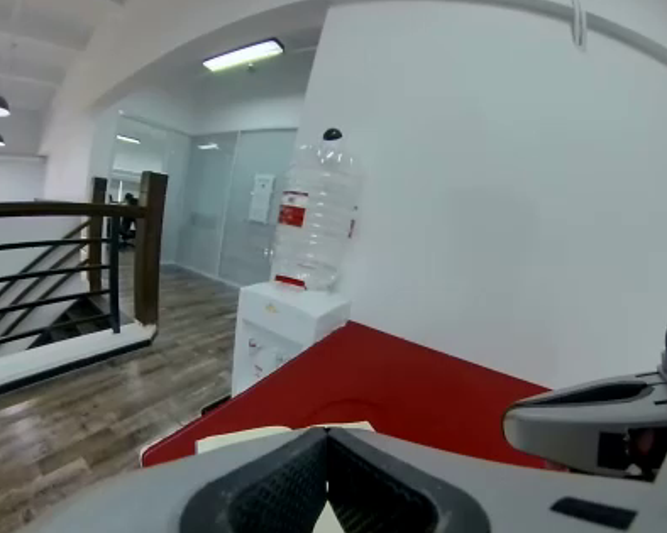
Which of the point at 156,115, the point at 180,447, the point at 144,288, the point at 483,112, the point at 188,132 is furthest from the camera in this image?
the point at 188,132

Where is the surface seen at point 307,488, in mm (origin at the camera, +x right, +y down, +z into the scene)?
(-9, 80, 72)

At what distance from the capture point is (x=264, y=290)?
0.807 metres

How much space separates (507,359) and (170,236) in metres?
5.120

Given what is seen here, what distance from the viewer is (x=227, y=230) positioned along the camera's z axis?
3852 millimetres

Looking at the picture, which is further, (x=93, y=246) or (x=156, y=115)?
(x=156, y=115)

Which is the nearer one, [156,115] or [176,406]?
[176,406]

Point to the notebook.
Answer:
(234, 439)

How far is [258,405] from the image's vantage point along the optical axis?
395 millimetres

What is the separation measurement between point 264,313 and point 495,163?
886 millimetres

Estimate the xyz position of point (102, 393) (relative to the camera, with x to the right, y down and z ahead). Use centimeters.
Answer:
(-135.0, 69.2, 104.7)

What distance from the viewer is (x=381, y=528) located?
0.056 m

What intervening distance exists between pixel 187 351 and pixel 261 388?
1703 millimetres

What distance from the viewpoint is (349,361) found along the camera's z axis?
633 mm

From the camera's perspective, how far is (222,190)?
3.888 meters

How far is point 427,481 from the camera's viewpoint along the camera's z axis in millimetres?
53

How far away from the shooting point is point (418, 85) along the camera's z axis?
0.842m

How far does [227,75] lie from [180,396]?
177.86 inches
